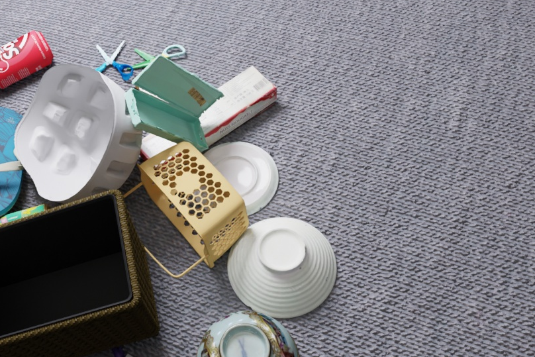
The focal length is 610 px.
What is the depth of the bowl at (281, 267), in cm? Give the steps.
Opposite edges: (226, 266), (336, 266)
Real size: about 17.5 cm
Size in pixels = 336 - 226 = 110 px
Depth = focal length * real size / size in pixels = 610 * 17.5 / 110 = 97.0 cm
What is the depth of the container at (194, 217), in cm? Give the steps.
Opposite edges: (138, 165), (223, 254)
Real size: about 20.1 cm
Size in pixels = sqrt((223 - 138)^2 + (254 - 165)^2) = 123 px
Depth = focal length * real size / size in pixels = 610 * 20.1 / 123 = 99.7 cm
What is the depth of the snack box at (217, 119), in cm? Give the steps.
Opposite edges: (144, 159), (266, 78)
Real size: about 27.1 cm
Size in pixels = sqrt((266 - 144)^2 + (159 - 78)^2) = 146 px
Depth = focal length * real size / size in pixels = 610 * 27.1 / 146 = 113.2 cm
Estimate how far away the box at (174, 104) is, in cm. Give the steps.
Opposite edges: (158, 56), (204, 151)
Real size: about 17.3 cm
Size in pixels = sqrt((204 - 158)^2 + (151 - 56)^2) = 106 px
Depth = focal length * real size / size in pixels = 610 * 17.3 / 106 = 99.6 cm
